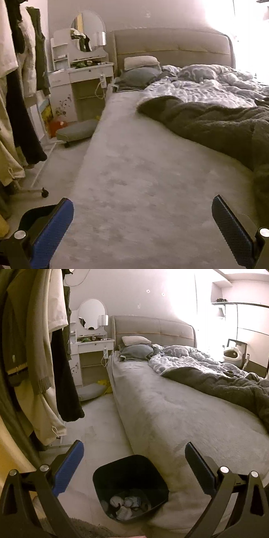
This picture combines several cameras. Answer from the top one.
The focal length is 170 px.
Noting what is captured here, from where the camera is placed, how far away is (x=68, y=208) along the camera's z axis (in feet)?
0.334

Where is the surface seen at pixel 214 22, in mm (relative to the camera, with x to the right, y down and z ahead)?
(1049, -1528, 1782)

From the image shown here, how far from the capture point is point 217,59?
5.960 ft

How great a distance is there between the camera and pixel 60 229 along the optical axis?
3.42 inches

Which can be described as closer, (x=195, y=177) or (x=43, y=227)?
(x=43, y=227)

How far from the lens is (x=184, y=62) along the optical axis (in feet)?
5.936

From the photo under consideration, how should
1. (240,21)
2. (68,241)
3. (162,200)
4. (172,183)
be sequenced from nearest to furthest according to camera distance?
1. (68,241)
2. (162,200)
3. (172,183)
4. (240,21)

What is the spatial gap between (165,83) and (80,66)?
1.076 metres

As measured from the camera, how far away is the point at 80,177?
16.73 inches

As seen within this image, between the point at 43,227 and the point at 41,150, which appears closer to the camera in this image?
the point at 43,227

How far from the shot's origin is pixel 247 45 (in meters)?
1.843

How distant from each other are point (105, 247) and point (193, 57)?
2.050 meters

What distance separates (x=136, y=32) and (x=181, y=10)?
694 mm

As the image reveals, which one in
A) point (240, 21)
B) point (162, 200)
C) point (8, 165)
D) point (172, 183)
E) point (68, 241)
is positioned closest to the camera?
point (68, 241)

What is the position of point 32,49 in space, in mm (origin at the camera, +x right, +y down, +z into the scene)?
(-685, -578, 908)

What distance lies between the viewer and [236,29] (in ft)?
5.891

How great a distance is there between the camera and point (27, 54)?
0.908 m

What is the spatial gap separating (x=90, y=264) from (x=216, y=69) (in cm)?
182.9

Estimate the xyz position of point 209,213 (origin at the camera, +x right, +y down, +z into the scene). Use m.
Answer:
(0.137, 0.143, 0.272)

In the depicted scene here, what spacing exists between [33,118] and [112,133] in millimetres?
1188

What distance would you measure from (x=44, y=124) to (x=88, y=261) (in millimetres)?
1687

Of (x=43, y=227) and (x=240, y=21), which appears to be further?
(x=240, y=21)

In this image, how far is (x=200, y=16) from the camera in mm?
1755
